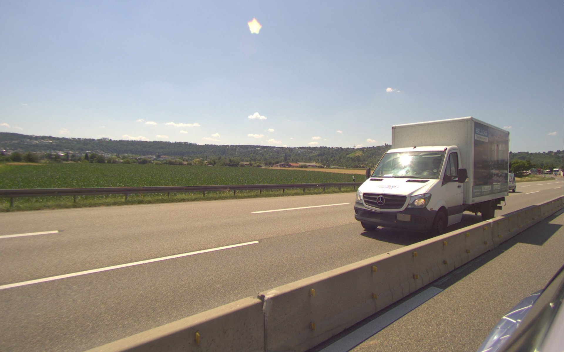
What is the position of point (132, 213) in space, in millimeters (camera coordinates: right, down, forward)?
(-5111, 1391, 10240)

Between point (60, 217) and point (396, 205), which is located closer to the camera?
point (396, 205)

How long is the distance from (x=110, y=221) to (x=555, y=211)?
52.7ft

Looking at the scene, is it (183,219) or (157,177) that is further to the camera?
(157,177)

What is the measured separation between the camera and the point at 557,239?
6.83 meters

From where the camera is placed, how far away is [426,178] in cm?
683

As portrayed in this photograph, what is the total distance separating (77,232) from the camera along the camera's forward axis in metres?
7.10

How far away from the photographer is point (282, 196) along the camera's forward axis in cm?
1808

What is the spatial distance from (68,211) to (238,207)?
6.17 m

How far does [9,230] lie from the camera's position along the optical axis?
7.15 metres

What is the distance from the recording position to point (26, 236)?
6.48m

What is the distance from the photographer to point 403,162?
8.67 meters

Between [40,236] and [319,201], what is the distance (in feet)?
37.4

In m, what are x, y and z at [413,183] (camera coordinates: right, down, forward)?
(3.16, 0.25, 6.81)

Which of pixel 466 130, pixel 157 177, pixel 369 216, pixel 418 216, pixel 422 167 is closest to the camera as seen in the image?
pixel 418 216

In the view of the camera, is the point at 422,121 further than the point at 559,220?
No

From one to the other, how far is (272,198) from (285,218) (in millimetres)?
7080

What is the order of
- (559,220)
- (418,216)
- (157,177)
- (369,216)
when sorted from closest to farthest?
(418,216)
(369,216)
(559,220)
(157,177)

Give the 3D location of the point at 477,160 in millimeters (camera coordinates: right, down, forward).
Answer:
(5292, -325, 7750)

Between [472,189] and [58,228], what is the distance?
1100 centimetres

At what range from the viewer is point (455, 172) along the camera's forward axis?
23.5 feet

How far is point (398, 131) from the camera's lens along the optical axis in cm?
933

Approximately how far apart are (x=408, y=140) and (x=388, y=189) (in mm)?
2893
